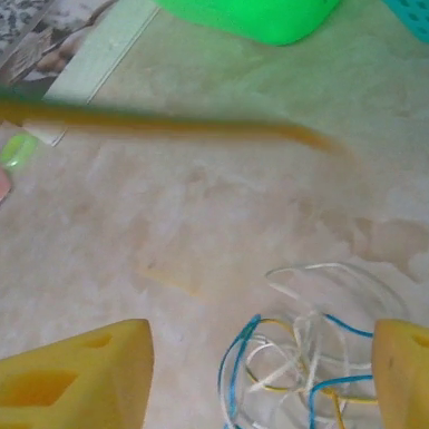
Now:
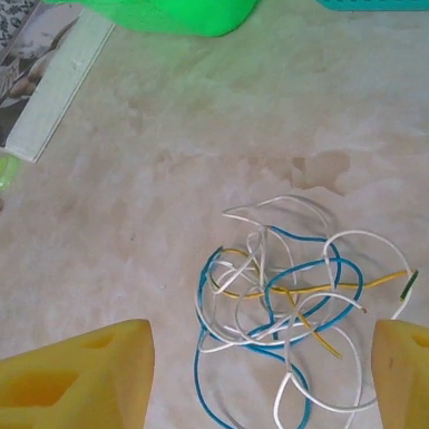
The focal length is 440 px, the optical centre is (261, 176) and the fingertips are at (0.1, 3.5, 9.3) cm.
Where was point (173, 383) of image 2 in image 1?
out of view
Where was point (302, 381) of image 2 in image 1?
out of view
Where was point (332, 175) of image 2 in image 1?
[406, 252]
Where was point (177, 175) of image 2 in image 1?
[212, 202]
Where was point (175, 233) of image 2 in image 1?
[202, 274]
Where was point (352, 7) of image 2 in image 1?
out of view
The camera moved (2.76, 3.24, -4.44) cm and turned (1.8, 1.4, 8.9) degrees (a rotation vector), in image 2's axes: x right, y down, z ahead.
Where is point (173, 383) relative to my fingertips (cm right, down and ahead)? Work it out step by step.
Match in image 1: out of view, so can't triangulate
Depth ≈ 24.7 cm
Right of the camera ≈ -5.0 cm
Down from the camera ≈ 11.8 cm
Offset = (right, down, depth) - fingertips = (-5.0, 11.8, 24.7) - (0.1, 3.5, 9.3) = (-5.1, 8.3, 15.4) cm
If I closed now, would that point be between the fingertips? no
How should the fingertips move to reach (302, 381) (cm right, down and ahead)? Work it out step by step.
Match in image 1: out of view, so can't triangulate
Depth ≈ 20.7 cm
Right of the camera = (x - centre x) * depth / focal length = (302 - 261) * 20.7 / 440 = 1.9 cm
Down from the camera = (y - centre y) * depth / focal length = (381 - 176) * 20.7 / 440 = 9.6 cm
Offset = (right, down, depth) - fingertips = (1.9, 9.6, 20.7) - (0.1, 3.5, 9.3) = (1.8, 6.1, 11.4) cm
If I closed now, would that point be between the fingertips? no
